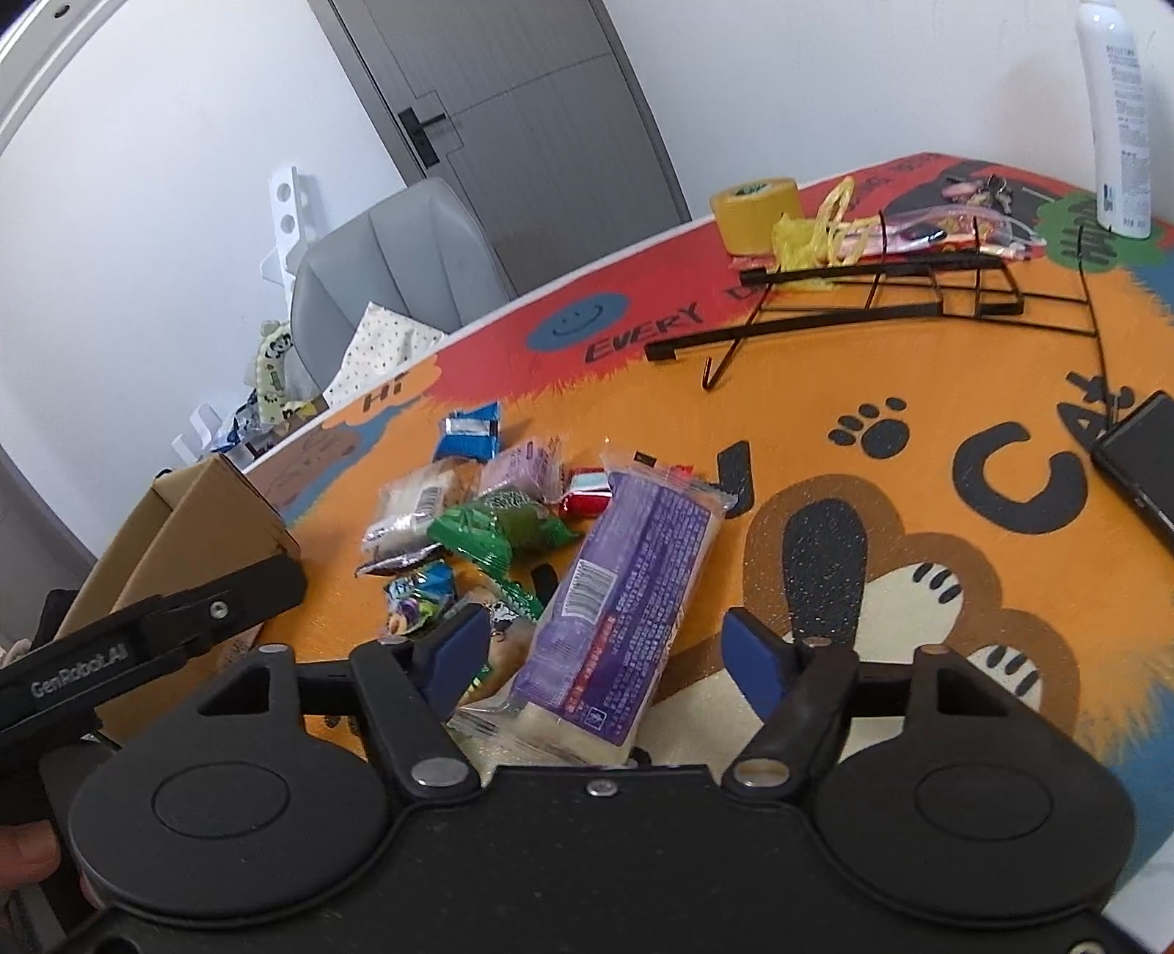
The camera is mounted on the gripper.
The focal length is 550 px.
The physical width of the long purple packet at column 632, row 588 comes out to 5 centimeters.
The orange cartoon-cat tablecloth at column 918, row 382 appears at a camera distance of 26 centimeters.
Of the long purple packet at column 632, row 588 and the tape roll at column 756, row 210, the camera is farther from the tape roll.
